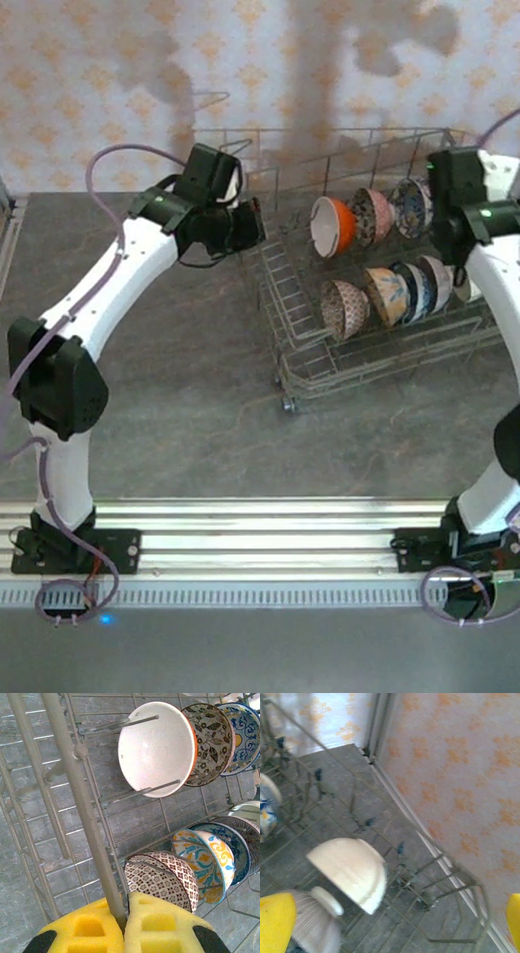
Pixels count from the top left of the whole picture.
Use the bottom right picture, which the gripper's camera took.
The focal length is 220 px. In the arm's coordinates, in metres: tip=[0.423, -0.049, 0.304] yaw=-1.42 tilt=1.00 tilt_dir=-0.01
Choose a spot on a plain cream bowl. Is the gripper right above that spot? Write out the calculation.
Plain cream bowl: at (352, 871)
Spot straight below the gripper: (356, 935)
Gap right in the picture ≈ -0.020 m
Gap up in the picture ≈ 0.059 m
Picture right, in the arm's axes = (cos(yaw), sin(yaw)) = (cos(-1.42), sin(-1.42)) = (0.150, -0.989)
Picture up, in the arm's axes = (-sin(yaw), cos(yaw)) = (0.989, 0.150)
Move = gap right × picture right + gap up × picture up = -0.020 × (0.150, -0.989) + 0.059 × (0.989, 0.150) = (0.055, 0.029) m
Goal = tip + move = (0.423, -0.049) + (0.055, 0.029) = (0.478, -0.020) m
Distance to move = √(0.055² + 0.029²) = 0.062 m
Lined up (within 0.02 m)? 0.062 ≥ 0.02, so no
